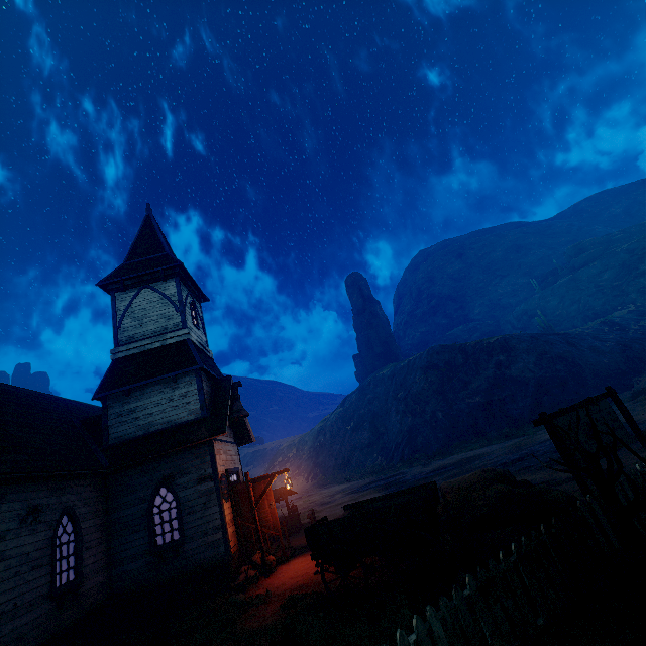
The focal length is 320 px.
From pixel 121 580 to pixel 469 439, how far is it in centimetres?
2904

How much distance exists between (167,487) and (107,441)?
3089 mm

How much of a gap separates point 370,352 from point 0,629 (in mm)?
68167

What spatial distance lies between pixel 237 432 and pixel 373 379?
43.6 metres

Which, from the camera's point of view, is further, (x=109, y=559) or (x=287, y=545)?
(x=287, y=545)

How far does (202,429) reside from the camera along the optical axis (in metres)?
12.3

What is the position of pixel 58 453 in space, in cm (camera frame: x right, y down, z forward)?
(-861, 425, 1050)

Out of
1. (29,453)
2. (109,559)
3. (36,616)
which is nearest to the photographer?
(36,616)

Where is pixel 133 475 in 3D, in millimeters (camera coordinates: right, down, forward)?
(-7104, 5740, 12125)

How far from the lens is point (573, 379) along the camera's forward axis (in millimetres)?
30031

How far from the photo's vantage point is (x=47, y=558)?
889cm

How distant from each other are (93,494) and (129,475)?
46.0 inches

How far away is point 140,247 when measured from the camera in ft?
57.6

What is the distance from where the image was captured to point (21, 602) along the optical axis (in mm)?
7883

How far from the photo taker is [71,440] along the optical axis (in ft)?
40.3

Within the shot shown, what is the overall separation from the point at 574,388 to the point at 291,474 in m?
40.1

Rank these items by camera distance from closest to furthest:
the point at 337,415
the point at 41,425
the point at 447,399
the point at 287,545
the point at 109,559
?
the point at 109,559
the point at 41,425
the point at 287,545
the point at 447,399
the point at 337,415

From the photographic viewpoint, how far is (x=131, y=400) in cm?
1328

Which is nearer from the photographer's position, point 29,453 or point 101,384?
point 29,453

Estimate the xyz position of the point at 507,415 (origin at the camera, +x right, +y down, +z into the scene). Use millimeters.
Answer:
(17510, 8779, 30703)

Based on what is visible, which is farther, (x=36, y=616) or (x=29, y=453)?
(x=29, y=453)

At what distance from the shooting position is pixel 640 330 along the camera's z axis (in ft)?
122

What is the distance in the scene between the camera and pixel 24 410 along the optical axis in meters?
12.8
